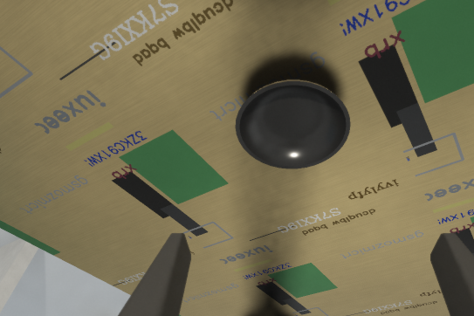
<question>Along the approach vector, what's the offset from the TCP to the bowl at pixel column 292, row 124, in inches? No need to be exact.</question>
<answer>5 in.</answer>
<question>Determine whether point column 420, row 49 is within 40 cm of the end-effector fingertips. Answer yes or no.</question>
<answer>Yes.</answer>
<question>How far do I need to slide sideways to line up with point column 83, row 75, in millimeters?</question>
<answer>Left 148 mm.</answer>
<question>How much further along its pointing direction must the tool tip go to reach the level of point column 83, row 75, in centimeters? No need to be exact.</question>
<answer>14 cm.</answer>
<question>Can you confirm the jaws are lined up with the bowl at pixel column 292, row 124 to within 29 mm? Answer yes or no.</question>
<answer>No.</answer>
